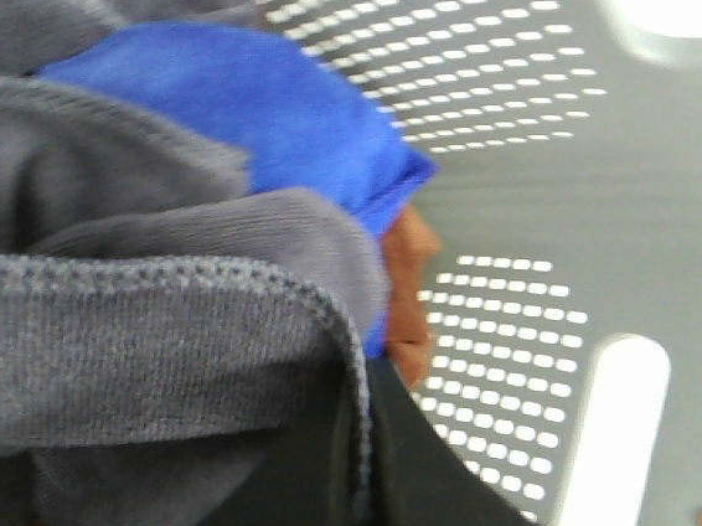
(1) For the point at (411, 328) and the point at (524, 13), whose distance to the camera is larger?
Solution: The point at (411, 328)
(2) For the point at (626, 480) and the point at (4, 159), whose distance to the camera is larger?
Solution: The point at (626, 480)
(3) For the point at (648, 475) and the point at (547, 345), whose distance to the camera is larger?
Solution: The point at (547, 345)
